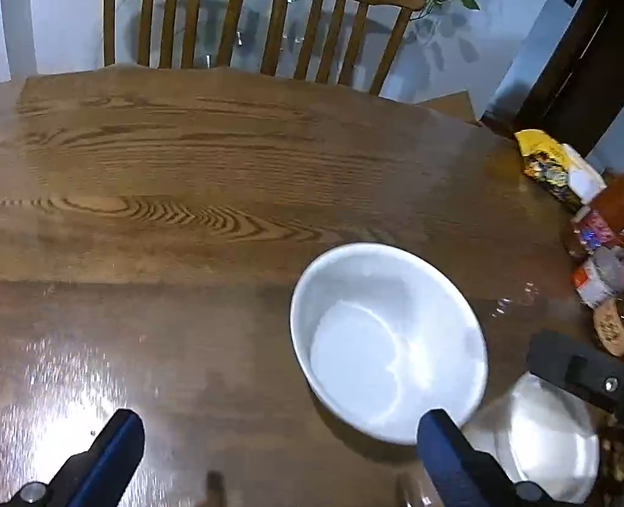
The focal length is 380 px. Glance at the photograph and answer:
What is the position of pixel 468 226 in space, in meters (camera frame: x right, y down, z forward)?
(0.157, -0.031, 0.356)

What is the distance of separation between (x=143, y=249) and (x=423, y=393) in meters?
0.206

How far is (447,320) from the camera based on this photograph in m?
0.221

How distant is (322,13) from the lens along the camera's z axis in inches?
37.27

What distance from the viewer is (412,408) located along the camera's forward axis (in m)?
0.206

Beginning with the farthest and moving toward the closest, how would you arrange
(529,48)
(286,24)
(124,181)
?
(529,48) → (286,24) → (124,181)

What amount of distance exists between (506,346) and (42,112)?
51.0 centimetres

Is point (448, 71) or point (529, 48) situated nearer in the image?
point (448, 71)

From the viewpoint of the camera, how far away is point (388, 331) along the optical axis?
0.791ft

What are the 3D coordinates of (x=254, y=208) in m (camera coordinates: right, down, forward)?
(-0.044, -0.035, 0.288)

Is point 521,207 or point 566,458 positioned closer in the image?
point 566,458

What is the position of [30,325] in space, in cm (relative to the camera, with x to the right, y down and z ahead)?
(-17.3, 3.8, 18.1)

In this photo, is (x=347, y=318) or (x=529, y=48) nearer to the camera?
(x=347, y=318)

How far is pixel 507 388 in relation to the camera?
0.247 metres

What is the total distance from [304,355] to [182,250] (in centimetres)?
12.4

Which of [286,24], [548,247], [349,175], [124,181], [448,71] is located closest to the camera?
[124,181]

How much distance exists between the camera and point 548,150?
1.503ft

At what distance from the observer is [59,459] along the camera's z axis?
0.140m

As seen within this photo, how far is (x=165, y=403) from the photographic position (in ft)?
0.589

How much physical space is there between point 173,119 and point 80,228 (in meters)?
0.159

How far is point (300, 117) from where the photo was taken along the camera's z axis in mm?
397

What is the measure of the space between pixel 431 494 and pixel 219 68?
1.630 feet

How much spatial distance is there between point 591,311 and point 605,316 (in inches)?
1.96
